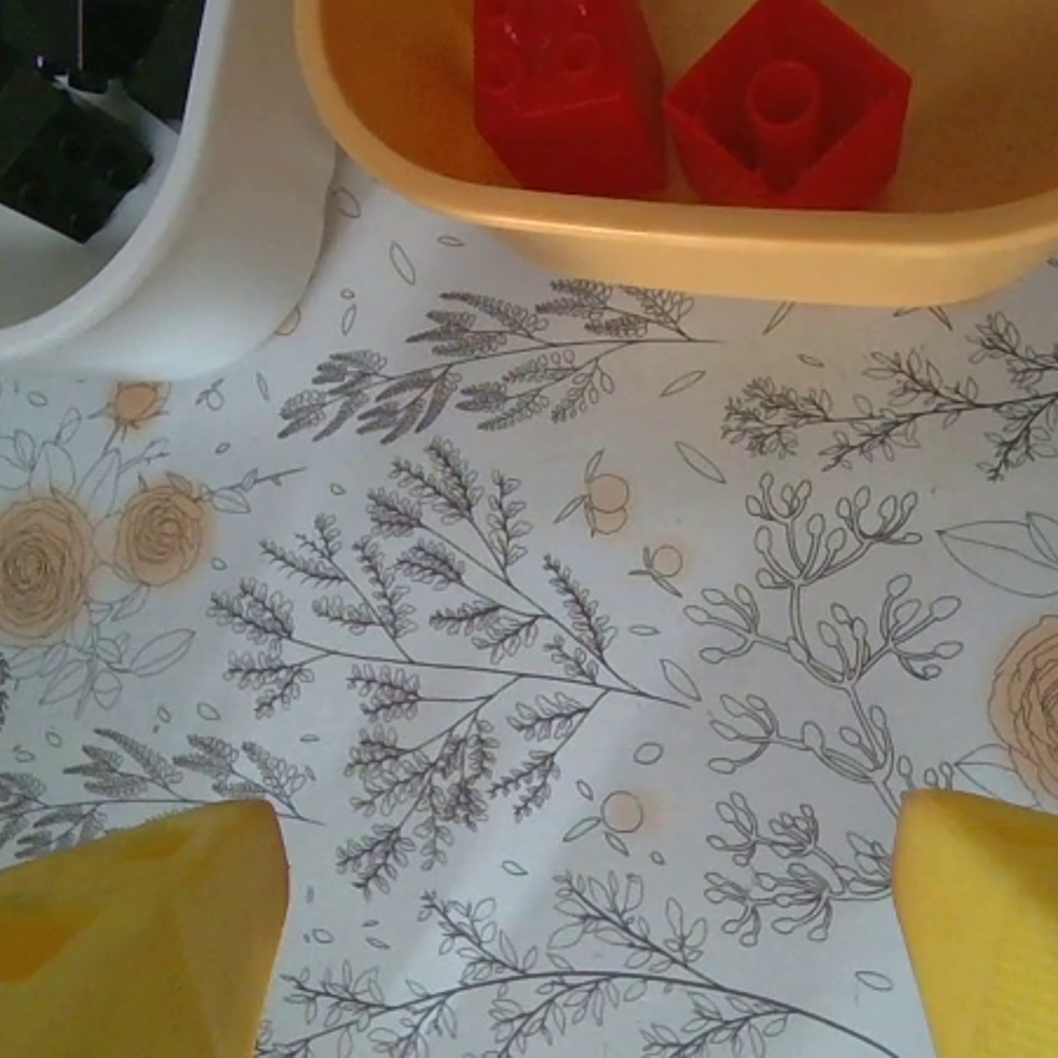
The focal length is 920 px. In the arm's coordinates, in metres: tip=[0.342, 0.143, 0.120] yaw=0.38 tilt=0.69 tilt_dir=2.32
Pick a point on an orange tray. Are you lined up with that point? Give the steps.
Orange tray: at (808, 238)
Where the gripper would land, going straight down: (728, 754)
Offset right in the image ~ 0.025 m
Offset up in the image ~ 0.081 m
Image right, in the arm's axes = (cos(yaw), sin(yaw)) = (cos(0.38), sin(0.38)) = (0.929, 0.371)
Image up, in the arm's axes = (-sin(yaw), cos(yaw)) = (-0.371, 0.929)
Move = offset right * image right + offset up * image up = 0.025 * (0.929, 0.371) + 0.081 * (-0.371, 0.929) = (-0.007, 0.085) m
New position = tip + move = (0.342, 0.143) + (-0.007, 0.085) = (0.335, 0.228) m
Length of the move = sqrt((-0.007)**2 + 0.085**2) = 0.085 m
Lined up (within 0.02 m)? 0.085 >= 0.02, so no
